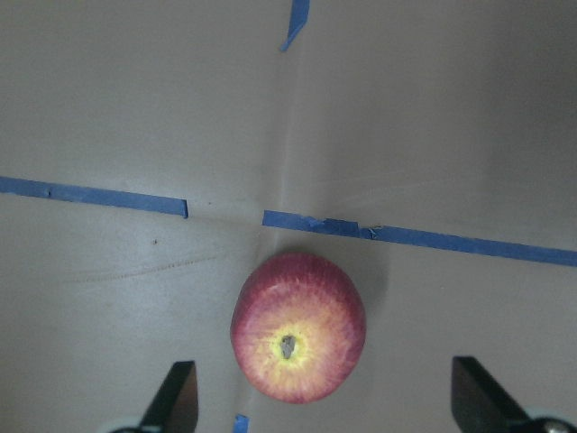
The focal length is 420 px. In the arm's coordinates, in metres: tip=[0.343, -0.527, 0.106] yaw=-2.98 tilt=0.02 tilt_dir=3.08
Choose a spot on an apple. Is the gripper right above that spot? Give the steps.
Apple: pixel (297, 327)
Where the gripper would land: (314, 327)
Offset right in the image ~ -0.008 m
Offset up in the image ~ -0.001 m
Image right, in the arm's axes = (cos(yaw), sin(yaw)) = (cos(-2.98), sin(-2.98)) = (-0.987, -0.161)
Image up, in the arm's axes = (-sin(yaw), cos(yaw)) = (0.161, -0.987)
Move = offset right * image right + offset up * image up = -0.008 * (-0.987, -0.161) + (-0.001) * (0.161, -0.987) = (0.008, 0.002) m
Target = tip + move = (0.343, -0.527) + (0.008, 0.002) = (0.351, -0.525) m
Length of the move = sqrt(0.008**2 + 0.002**2) = 0.008 m
Lined up (within 0.02 m)? 0.008 < 0.02, so yes
